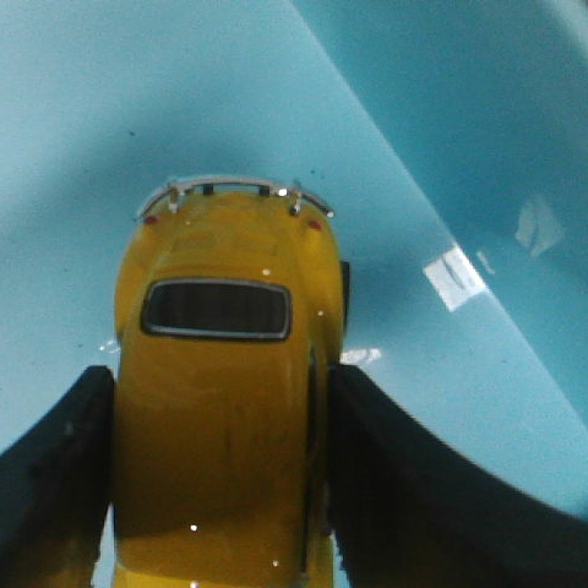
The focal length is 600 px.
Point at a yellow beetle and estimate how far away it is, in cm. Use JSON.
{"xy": [229, 303], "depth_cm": 10.0}
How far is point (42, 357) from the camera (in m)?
0.195
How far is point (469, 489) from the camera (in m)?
0.070
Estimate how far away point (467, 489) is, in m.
0.070
